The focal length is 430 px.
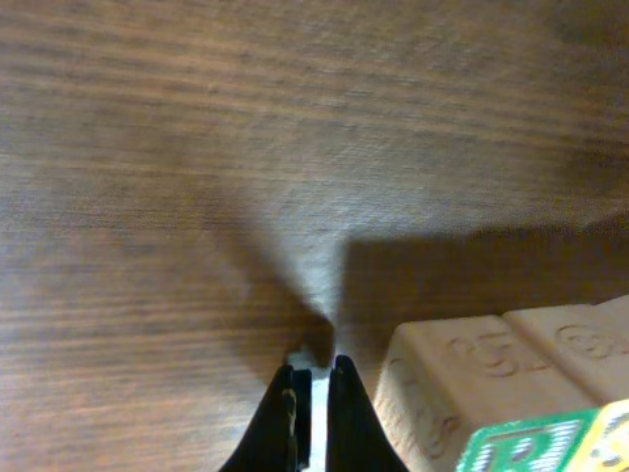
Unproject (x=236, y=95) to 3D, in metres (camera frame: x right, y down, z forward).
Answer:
(-0.012, -0.023, 0.068)

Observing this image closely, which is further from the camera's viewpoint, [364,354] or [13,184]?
[364,354]

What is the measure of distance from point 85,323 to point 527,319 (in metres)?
0.100

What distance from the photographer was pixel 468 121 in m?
0.082

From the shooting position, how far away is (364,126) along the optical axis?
0.077 metres

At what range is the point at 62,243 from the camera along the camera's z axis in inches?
2.74

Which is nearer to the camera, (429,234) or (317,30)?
(317,30)

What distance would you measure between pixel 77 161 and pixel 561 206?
10.0 cm

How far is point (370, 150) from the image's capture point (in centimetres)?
7.9

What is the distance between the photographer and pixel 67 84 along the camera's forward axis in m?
0.060

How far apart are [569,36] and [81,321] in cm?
10.6

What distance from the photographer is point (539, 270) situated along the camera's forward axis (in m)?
0.107

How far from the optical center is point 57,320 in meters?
0.075

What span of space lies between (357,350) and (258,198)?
0.150 feet

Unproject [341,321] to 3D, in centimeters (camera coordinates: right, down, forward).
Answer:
(0.6, 1.9, 9.5)

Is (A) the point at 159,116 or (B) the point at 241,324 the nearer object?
(A) the point at 159,116

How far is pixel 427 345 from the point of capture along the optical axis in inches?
3.73

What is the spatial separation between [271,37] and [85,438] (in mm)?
88

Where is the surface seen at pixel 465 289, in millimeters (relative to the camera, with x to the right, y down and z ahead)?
(36, 13, 102)

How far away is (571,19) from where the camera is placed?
80mm

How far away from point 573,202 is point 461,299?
3.4 cm
